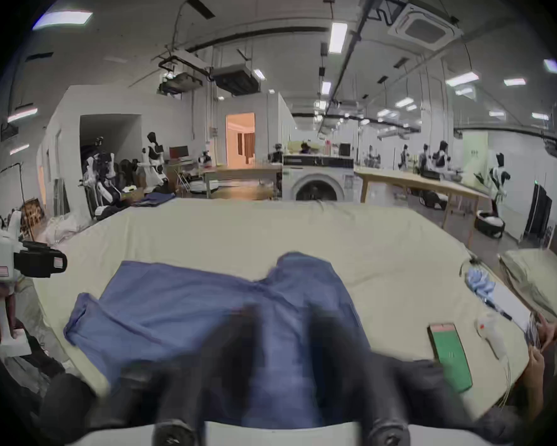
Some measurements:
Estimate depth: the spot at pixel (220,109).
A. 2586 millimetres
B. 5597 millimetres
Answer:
B. 5597 millimetres
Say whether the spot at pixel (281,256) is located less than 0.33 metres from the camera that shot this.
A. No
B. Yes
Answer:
A. No
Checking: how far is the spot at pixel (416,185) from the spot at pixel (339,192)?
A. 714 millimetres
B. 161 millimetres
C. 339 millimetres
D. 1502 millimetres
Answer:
A. 714 millimetres
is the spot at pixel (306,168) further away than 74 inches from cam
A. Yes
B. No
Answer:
B. No
